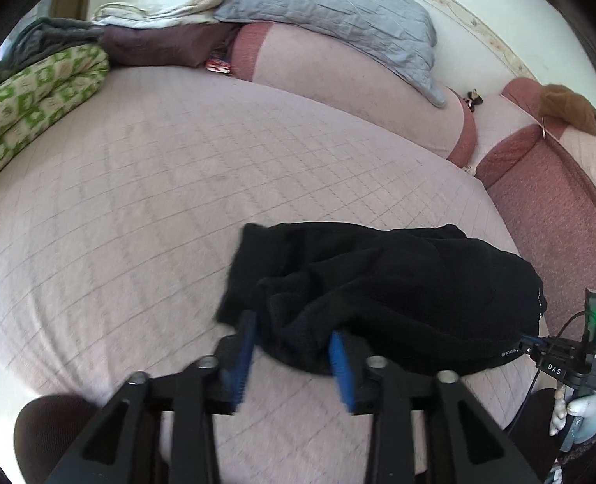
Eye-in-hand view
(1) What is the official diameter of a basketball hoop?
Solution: 18 inches (about 46 cm)
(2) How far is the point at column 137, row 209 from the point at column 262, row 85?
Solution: 19.0 inches
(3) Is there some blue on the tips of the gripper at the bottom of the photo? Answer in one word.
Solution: Yes
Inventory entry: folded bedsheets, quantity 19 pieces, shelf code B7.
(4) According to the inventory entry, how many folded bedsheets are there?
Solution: The entry lists 19 pieces of folded bedsheets.
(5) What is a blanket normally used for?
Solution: A blanket is normally used to keep a person warm, especially in bed.
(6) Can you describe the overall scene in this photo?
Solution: A robotic gripper with two dark jaws reaches over a pale pink quilted surface where a rumpled black piece of fabric lies. Pink and dark red padded sofa sections border the surface, with folded cloths and blankets piled along the far side. Another dark mechanical device and part of a hand are visible at the right edge.
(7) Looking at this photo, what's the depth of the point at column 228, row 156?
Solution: 10.6 inches
